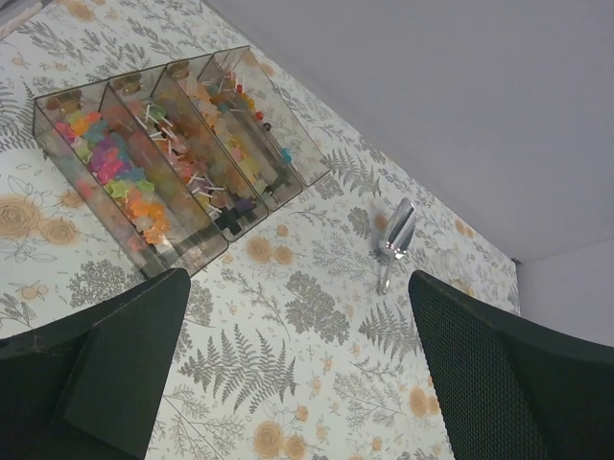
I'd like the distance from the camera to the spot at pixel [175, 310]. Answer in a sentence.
The estimated depth of the spot at pixel [175, 310] from the camera is 13.8 cm.

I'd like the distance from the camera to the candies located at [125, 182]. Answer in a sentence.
The estimated depth of the candies located at [125, 182] from the camera is 43.2 cm.

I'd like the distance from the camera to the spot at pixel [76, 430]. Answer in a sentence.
The estimated depth of the spot at pixel [76, 430] from the camera is 7.8 cm.

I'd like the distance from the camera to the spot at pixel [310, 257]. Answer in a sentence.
The estimated depth of the spot at pixel [310, 257] from the camera is 58.0 cm.

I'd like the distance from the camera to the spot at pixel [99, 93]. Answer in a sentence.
The estimated depth of the spot at pixel [99, 93] from the camera is 41.5 cm.

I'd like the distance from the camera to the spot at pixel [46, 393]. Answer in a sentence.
The estimated depth of the spot at pixel [46, 393] from the camera is 6.8 cm.

